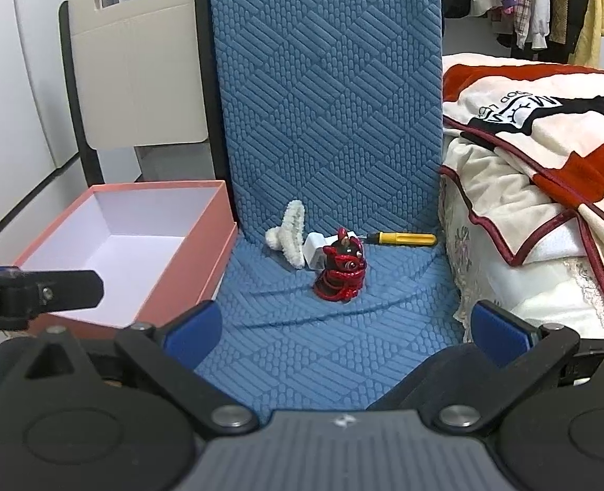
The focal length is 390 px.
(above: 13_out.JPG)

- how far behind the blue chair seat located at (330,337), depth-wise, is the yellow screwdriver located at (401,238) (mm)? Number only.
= 115
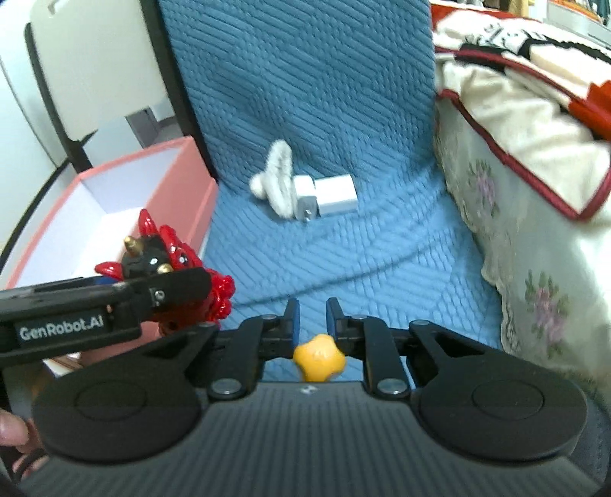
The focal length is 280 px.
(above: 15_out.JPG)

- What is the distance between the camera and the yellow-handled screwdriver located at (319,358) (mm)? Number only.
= 92
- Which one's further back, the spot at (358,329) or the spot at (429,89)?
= spot at (429,89)
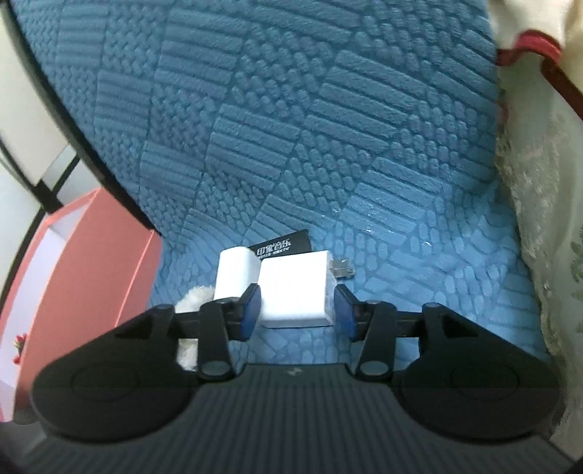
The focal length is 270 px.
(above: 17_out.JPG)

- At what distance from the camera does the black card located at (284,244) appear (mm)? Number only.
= 225
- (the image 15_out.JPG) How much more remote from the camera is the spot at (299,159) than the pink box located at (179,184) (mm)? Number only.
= 103
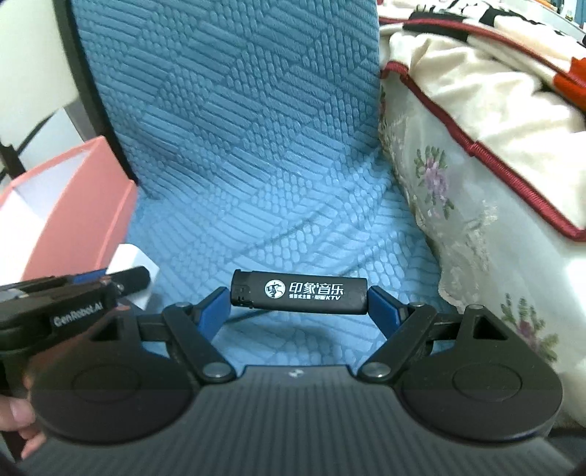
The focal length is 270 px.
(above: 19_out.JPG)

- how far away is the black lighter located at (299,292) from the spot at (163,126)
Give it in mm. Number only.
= 295
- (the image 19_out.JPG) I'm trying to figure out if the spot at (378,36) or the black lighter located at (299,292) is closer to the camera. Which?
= black lighter located at (299,292)
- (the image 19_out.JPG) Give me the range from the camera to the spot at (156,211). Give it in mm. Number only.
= 340
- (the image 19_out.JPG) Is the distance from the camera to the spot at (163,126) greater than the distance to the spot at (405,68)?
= Yes.
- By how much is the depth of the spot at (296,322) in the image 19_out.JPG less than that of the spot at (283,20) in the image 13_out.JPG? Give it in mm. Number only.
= 272
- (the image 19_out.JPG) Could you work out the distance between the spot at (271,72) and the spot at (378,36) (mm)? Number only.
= 140
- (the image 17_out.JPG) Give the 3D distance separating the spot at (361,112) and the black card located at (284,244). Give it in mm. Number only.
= 123
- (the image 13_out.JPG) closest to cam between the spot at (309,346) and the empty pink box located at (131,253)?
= spot at (309,346)
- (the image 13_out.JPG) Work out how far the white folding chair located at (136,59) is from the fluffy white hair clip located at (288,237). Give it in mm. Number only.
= 401
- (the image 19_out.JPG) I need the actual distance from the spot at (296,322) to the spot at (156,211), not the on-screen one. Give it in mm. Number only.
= 253
